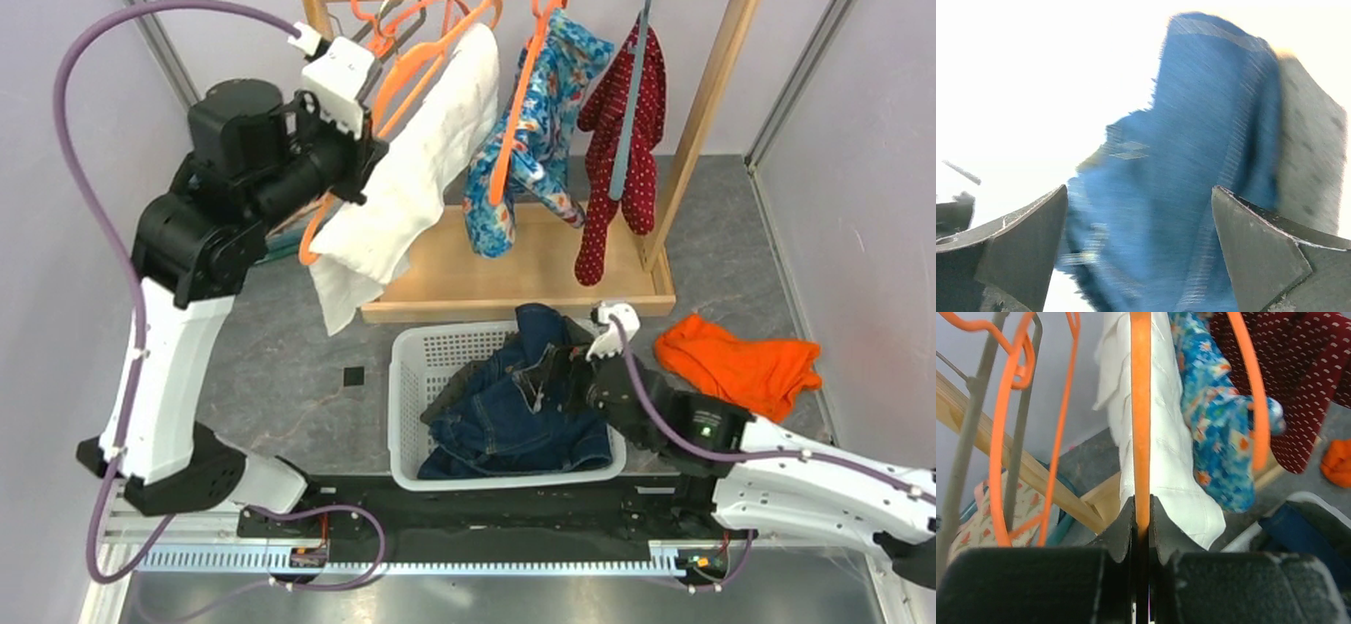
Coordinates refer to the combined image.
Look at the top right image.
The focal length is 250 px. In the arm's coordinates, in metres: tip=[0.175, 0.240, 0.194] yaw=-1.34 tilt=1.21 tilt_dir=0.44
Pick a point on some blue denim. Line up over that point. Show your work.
Blue denim: pixel (1215, 163)
Going straight down, the gripper lands at: (1160, 197)
Gap right in the picture ~ 0.040 m
Gap up in the picture ~ 0.018 m
Picture right, in the arm's axes = (cos(yaw), sin(yaw)) = (cos(-1.34), sin(-1.34)) = (0.229, -0.973)
Picture up, in the arm's axes = (-sin(yaw), cos(yaw)) = (0.973, 0.229)
Move = gap right * picture right + gap up * picture up = 0.040 * (0.229, -0.973) + 0.018 * (0.973, 0.229) = (0.027, -0.035) m
New position = tip + move = (0.175, 0.240) + (0.027, -0.035) = (0.202, 0.205) m
Length of the move = sqrt(0.027**2 + (-0.035)**2) = 0.044 m
Lined up before the move (within 0.02 m)? 0.044 >= 0.02, so no
